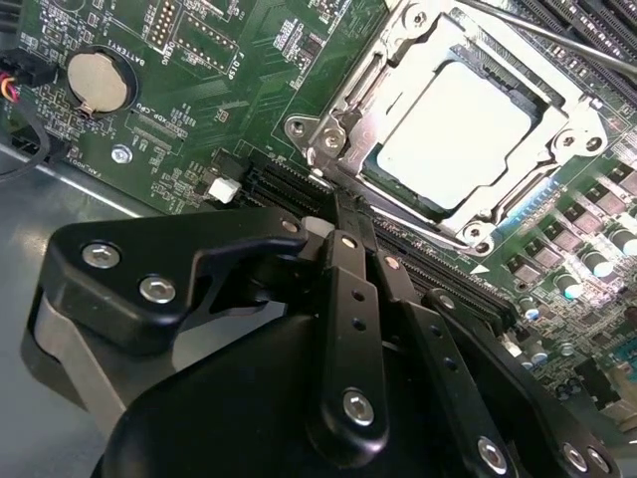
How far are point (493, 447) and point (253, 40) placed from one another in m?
0.130

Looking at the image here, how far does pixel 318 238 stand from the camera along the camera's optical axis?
12.3 centimetres

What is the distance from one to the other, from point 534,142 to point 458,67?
0.040m

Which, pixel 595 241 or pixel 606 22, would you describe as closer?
pixel 606 22

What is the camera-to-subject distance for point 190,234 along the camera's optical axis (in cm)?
8.8

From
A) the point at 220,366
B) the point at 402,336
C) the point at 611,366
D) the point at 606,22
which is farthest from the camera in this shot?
the point at 611,366

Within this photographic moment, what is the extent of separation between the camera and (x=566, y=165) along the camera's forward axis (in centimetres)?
14.9

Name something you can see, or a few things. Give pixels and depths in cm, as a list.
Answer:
- thin metal lever [558, 38]: 12.3 cm
- cpu cover [373, 76]: 12.9 cm
- green motherboard [198, 109]: 14.3 cm

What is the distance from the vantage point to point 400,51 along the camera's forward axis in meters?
0.125

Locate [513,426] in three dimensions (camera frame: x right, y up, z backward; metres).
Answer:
(0.045, -0.043, -0.089)

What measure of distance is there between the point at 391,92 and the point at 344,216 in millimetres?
44

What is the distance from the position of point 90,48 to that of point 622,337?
264mm

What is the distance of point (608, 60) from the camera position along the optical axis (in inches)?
5.00

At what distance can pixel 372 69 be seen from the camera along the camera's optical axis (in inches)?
5.03

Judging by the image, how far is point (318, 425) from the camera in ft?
0.196

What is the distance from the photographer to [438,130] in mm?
136

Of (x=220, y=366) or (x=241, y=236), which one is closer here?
(x=220, y=366)

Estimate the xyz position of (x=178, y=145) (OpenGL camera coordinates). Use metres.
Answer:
(-0.053, 0.035, -0.150)
